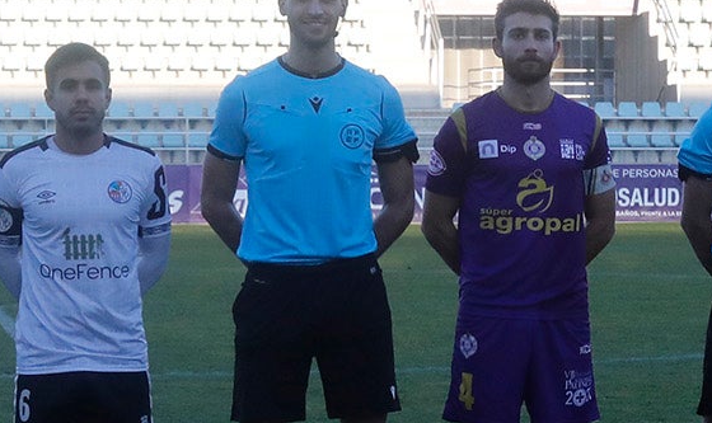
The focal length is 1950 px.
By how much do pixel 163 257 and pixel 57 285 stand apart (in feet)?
1.21

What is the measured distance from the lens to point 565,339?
5.78m

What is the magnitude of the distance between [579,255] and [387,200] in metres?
0.60

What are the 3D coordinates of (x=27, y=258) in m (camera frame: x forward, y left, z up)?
(5.68, 0.96, -0.14)

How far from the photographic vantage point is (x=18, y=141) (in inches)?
1289

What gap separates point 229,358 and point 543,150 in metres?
7.45

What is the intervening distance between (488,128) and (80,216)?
123cm

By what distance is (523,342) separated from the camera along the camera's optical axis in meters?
5.75

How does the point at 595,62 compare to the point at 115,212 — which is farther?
the point at 595,62

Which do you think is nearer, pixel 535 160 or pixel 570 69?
pixel 535 160

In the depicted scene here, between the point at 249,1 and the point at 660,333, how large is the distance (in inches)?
947

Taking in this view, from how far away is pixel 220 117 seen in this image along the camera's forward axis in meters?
5.63

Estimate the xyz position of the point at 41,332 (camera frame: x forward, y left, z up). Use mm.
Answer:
(5575, 902, -346)

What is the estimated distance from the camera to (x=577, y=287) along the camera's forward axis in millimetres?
5834

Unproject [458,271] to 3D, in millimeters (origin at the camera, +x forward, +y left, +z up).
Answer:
(6059, -319, -186)

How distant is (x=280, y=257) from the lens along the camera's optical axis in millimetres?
5605

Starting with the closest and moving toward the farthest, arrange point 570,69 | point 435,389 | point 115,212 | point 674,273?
point 115,212 < point 435,389 < point 674,273 < point 570,69

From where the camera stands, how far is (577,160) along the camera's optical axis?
5.79 meters

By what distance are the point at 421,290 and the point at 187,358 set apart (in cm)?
573

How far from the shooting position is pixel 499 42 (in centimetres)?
582

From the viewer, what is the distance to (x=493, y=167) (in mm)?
5771

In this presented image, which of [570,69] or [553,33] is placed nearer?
[553,33]

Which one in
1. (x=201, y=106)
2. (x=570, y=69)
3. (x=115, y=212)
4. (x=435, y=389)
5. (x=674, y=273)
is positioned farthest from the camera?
(x=570, y=69)
